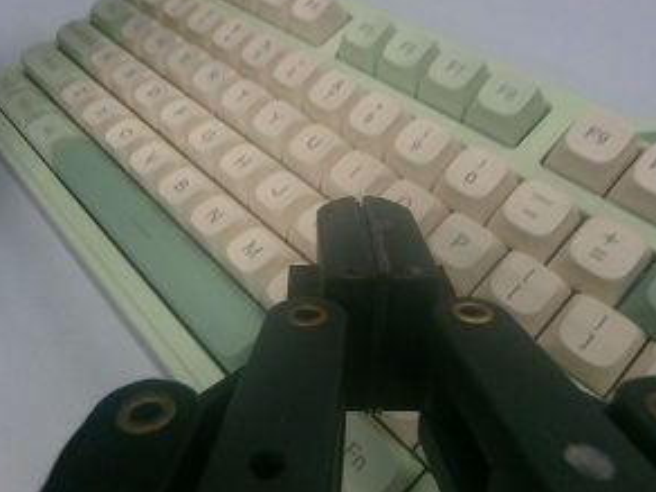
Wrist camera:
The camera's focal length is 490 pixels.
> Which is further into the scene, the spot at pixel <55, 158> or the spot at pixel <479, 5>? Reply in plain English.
Given the spot at pixel <55, 158> and the spot at pixel <479, 5>, the farther one from the lens is the spot at pixel <479, 5>.
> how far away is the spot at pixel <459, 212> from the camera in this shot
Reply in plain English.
The distance from the camera to the spot at pixel <459, 212> is 5.3 inches.
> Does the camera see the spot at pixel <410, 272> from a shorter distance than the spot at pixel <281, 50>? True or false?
True
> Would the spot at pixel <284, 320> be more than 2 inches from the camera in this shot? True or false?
True
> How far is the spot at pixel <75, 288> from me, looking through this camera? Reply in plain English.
The camera depth at the spot at pixel <75, 288> is 7.1 inches.
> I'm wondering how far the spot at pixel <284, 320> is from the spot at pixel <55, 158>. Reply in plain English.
The actual distance between the spot at pixel <55, 158> and the spot at pixel <284, 320> is close to 5.8 inches.
